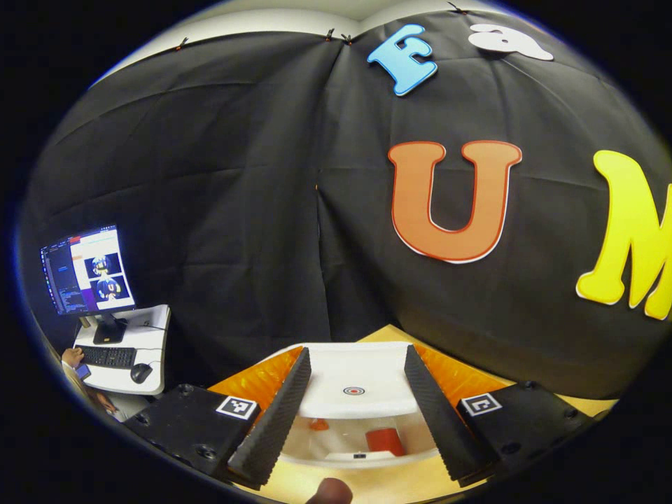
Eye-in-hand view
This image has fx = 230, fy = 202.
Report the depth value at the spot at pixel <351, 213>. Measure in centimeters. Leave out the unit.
61.5
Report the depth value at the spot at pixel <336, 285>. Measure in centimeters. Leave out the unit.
76.3
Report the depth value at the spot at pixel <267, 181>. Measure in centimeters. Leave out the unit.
63.6
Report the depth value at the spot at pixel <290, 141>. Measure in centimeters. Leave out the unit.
60.7
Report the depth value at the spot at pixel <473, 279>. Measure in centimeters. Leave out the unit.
40.2
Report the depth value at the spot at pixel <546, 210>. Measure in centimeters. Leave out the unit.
25.0
